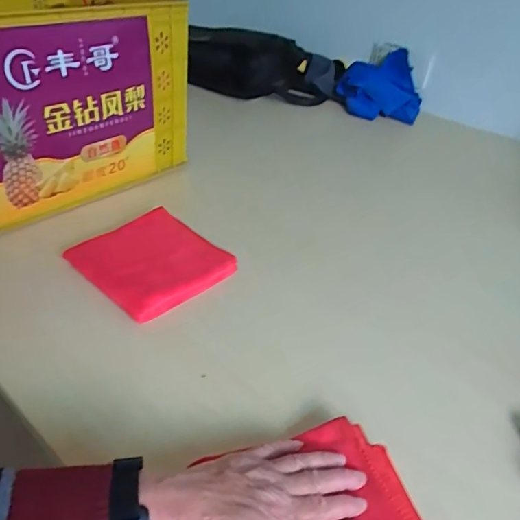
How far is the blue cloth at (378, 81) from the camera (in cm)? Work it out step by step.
Opposite edges: (336, 93), (418, 94)
Actual size ≈ 23.9 cm
Size in the image = √((418 − 336)² + (94 − 93)²) = 82 px
Focal length ≈ 470 px
Distance from the camera = focal length × actual size / size in the image = 470 × 23.9 / 82 = 137.0 cm
